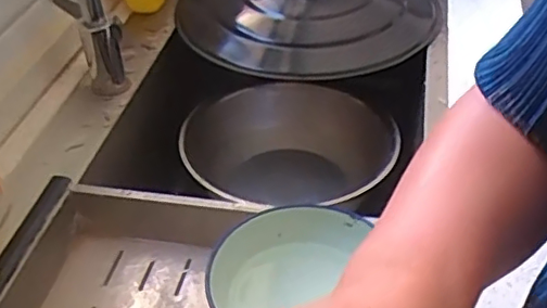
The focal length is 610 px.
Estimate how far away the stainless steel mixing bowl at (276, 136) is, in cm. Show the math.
Edges: (178, 144), (401, 144)
Physical size ~ 31.2 cm
Apparent size = 401 - 178 = 223 px
Distance = focal length * physical size / apparent size = 610 * 31.2 / 223 = 85.3 cm
